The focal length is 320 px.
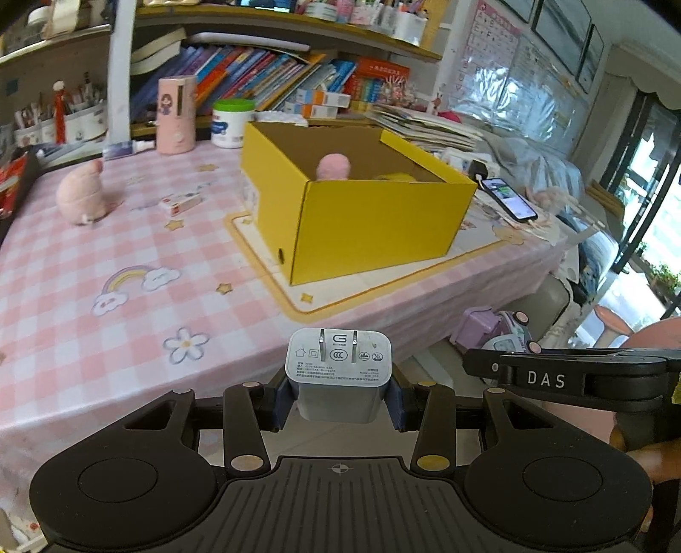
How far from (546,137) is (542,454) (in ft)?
10.313

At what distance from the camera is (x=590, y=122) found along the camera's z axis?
240.8 centimetres

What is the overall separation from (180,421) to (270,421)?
0.034 metres

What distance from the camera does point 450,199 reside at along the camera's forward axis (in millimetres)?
365

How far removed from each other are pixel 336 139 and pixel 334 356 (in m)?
0.443

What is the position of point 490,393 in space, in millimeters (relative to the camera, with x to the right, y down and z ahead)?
(47, 32, 90)

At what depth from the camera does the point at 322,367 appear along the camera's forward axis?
0.400ft

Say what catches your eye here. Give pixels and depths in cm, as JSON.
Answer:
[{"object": "white jar", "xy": [231, 123], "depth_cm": 57.8}, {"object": "white wall charger", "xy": [338, 374], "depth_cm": 12.0}, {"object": "pink plush toy", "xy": [81, 197], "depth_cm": 30.6}, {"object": "pink cup", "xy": [175, 114], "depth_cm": 49.8}, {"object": "open yellow cardboard box", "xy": [362, 212], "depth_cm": 31.2}, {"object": "pink checked table", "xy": [84, 239], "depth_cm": 31.8}]

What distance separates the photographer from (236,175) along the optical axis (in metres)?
0.524

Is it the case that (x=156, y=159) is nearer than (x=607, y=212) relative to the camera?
Yes

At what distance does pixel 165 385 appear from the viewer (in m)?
0.224

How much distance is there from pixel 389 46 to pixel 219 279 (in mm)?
940

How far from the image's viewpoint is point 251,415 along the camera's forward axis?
0.266 ft

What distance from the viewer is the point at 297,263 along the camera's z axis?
320mm

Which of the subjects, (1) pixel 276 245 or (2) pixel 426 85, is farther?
(2) pixel 426 85

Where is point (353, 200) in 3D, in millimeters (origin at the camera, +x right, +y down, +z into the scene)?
(11, -89, 295)

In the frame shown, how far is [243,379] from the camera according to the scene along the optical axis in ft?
0.890

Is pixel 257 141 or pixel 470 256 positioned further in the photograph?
pixel 470 256
